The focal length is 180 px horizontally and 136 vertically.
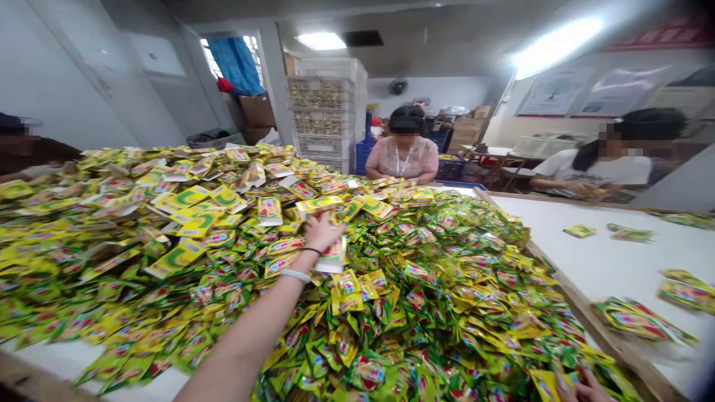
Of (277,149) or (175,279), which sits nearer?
(175,279)

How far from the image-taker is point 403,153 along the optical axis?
1132 mm

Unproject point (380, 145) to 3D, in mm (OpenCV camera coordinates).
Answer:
(131, -484, 1182)

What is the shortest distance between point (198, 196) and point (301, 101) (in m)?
1.60

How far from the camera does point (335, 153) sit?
6.516ft

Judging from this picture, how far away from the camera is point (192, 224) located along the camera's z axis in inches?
18.49

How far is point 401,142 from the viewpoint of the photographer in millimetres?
1094

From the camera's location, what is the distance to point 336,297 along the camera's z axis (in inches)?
14.06

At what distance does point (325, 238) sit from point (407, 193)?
0.29 metres

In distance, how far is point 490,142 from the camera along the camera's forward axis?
4.23 metres

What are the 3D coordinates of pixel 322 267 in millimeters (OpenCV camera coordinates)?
(-87, 200, 387)

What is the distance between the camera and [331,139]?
6.154 feet

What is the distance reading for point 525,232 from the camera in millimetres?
616

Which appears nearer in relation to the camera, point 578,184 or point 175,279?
point 175,279

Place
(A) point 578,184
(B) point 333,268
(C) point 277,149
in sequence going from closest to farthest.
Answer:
(B) point 333,268
(C) point 277,149
(A) point 578,184

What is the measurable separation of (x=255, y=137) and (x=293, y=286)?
311.2 centimetres

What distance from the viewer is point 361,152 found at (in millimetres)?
2063

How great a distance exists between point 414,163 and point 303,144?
1355mm

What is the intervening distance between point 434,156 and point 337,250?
3.351ft

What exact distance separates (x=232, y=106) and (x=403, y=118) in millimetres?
2831

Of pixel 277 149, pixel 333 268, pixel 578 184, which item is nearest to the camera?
pixel 333 268

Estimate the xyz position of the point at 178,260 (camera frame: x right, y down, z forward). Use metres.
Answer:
(-0.447, 0.196, 0.428)
